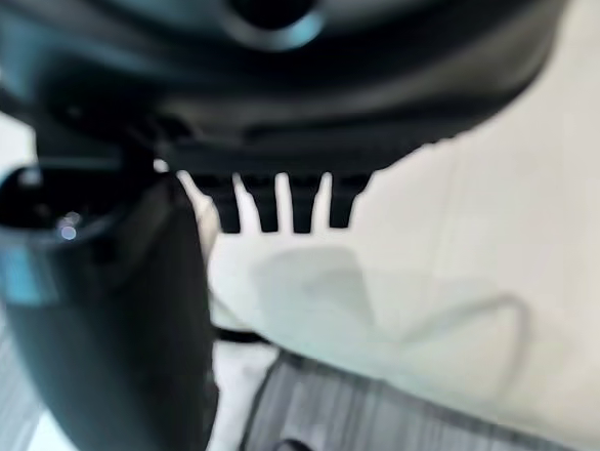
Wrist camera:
Relative to the spot at pixel (309, 182), the spot at pixel (588, 226) is further back by 82 mm.
From where the picture was taken, the spot at pixel (121, 315) is about 65 mm away.
Straight-line distance, the spot at pixel (136, 215) to the spot at pixel (309, 182): 53 mm.
